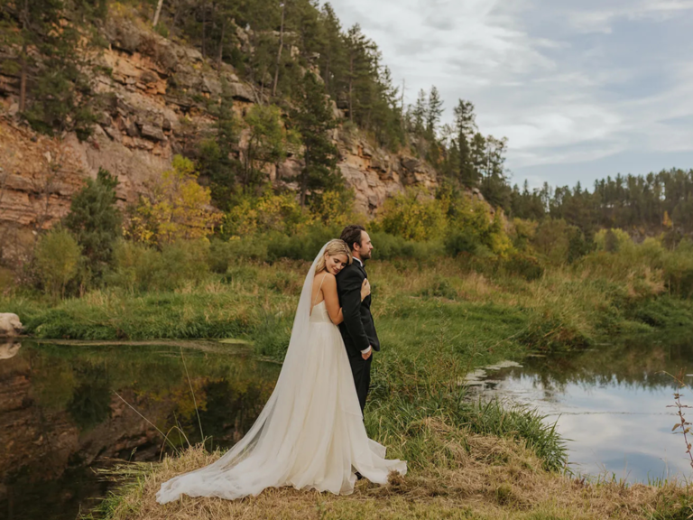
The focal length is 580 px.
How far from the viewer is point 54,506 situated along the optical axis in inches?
191

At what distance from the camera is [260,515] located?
3.96 m

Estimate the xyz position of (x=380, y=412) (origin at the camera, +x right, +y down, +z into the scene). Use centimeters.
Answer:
(39, 174, 670)

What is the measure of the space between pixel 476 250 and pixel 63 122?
19747mm

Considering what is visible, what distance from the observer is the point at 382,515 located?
409 centimetres

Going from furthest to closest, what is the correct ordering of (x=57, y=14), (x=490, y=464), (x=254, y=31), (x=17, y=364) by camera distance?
(x=254, y=31) → (x=57, y=14) → (x=17, y=364) → (x=490, y=464)

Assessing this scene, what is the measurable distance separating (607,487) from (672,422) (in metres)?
4.25

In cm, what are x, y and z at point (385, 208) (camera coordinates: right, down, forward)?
(268, -348, 3984)

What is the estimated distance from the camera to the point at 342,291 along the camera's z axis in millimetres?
4695

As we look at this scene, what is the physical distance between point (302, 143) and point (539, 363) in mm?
30530

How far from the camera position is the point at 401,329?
11781 mm

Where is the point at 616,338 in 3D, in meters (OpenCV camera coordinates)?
(6.99, 2.02, 15.09)

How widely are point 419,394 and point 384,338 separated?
3.69 m

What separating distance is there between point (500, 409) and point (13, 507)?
4.66 meters

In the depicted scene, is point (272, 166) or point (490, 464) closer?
point (490, 464)

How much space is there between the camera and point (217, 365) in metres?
10.8

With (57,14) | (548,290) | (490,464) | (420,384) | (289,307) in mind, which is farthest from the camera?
(57,14)

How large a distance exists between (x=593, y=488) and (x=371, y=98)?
55648 millimetres

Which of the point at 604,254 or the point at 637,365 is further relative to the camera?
the point at 604,254

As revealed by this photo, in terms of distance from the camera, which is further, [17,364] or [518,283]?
[518,283]

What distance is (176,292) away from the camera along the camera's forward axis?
1527 centimetres

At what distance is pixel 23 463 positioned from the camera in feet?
19.2

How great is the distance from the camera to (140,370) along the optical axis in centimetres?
1032
